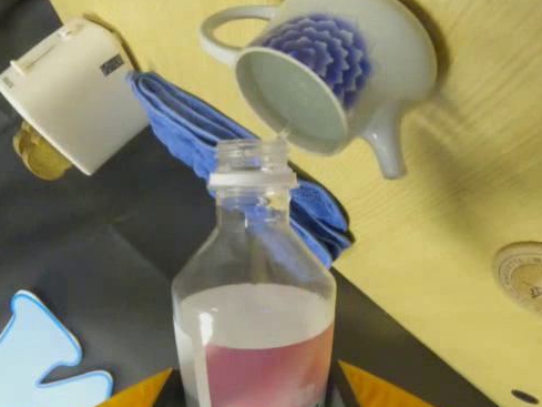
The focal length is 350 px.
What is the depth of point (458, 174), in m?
0.190
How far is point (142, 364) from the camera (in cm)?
47.3
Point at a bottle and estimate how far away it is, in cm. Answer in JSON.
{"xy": [252, 288], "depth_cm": 10.1}
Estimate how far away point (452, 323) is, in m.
0.366
